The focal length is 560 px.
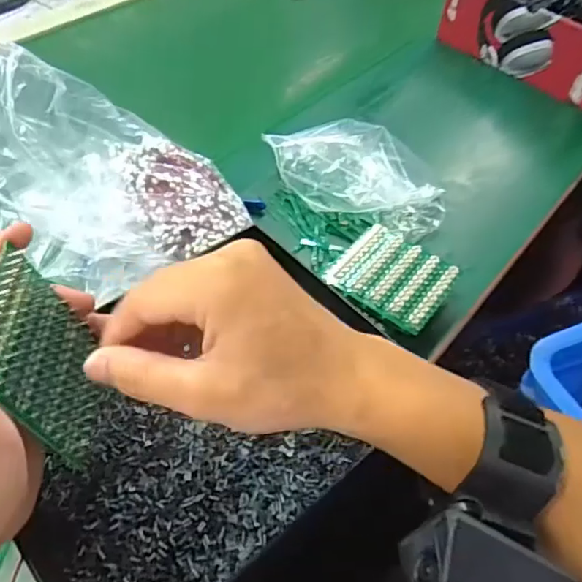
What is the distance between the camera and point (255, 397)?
222 mm

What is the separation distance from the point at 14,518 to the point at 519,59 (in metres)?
0.777

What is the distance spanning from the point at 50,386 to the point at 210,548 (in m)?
0.131

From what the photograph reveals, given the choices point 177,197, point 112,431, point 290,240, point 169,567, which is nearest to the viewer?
point 169,567

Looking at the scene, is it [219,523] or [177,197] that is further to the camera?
[177,197]

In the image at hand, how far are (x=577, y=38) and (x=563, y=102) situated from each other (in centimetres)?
8.1

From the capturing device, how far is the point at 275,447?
13.85 inches

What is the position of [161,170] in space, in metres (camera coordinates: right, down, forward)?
(-0.105, -0.097, 0.450)

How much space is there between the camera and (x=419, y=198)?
1.769 feet

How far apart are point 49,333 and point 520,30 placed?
0.715 meters

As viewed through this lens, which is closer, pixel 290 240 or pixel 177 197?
pixel 177 197

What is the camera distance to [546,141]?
75.4 cm

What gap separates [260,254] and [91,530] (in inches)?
8.06

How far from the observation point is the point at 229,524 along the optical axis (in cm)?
32.4

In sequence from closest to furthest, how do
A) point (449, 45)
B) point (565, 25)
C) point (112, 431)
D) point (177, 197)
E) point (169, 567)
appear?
1. point (169, 567)
2. point (112, 431)
3. point (177, 197)
4. point (565, 25)
5. point (449, 45)

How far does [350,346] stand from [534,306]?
3.025 feet

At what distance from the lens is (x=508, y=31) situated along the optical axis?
2.428 feet

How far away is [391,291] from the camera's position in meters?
0.450

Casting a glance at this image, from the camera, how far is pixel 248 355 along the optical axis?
21.8 centimetres

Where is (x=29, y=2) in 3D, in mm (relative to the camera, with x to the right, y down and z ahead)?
(-405, -447, 864)

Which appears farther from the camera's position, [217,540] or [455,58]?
[455,58]

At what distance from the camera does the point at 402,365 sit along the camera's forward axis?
9.44 inches

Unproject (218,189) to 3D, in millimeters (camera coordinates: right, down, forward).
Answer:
(-63, -89, 485)
